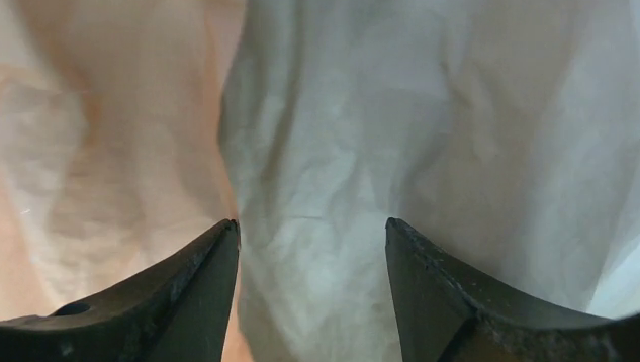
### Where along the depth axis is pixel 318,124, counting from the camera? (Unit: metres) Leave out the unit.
0.133

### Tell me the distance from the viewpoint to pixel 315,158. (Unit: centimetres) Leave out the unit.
13.9

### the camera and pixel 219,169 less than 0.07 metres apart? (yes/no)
no

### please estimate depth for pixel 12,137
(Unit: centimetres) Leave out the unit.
13.0

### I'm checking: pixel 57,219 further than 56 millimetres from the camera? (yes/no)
yes

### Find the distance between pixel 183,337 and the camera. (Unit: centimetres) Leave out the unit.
8.9

